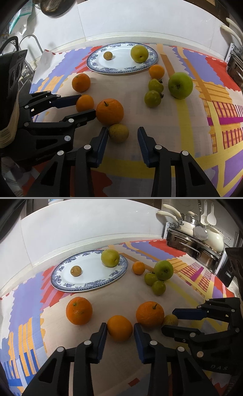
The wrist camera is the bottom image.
Question: Which one is more in the foreground, the orange at (120, 327) or the spot at (168, 294)?
1) the spot at (168, 294) 2) the orange at (120, 327)
Answer: 2

Question: Determine the additional camera distance of the spot at (172, 316) over the spot at (92, 366). Round it.
Answer: 3 cm

Question: Now determine: the spot at (50, 256) or the spot at (177, 290), which is farther from the camera?
1) the spot at (177, 290) 2) the spot at (50, 256)
Answer: 2

